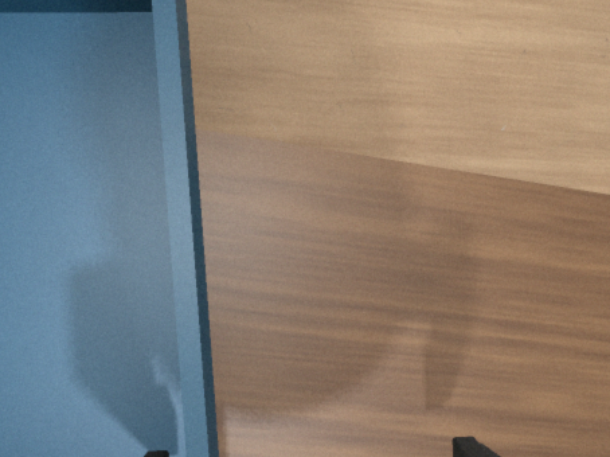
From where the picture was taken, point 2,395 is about 14.5 cm away.
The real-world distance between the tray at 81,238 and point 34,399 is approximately 4.9 cm.
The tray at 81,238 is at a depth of 14.7 cm.
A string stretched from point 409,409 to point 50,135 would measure 14.2 cm.
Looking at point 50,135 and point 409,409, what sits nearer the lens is point 50,135.
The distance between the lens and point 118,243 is 14.9 cm.
